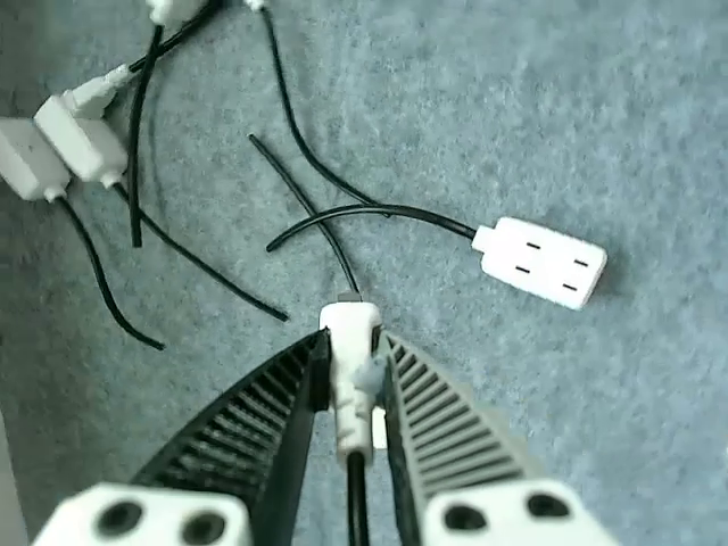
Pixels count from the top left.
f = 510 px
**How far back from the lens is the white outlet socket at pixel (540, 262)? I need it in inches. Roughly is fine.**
Approximately 9 inches.

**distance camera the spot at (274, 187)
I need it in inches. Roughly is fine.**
Approximately 11 inches.

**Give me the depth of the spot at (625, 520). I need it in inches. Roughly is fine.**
Approximately 11 inches.

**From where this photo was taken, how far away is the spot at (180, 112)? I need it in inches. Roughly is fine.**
Approximately 12 inches.

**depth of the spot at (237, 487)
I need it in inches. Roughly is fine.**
Approximately 3 inches.

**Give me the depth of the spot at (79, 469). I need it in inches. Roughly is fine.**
Approximately 16 inches.

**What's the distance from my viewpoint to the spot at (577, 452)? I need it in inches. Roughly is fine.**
Approximately 11 inches.

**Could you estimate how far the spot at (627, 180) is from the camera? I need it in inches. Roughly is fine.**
Approximately 9 inches.

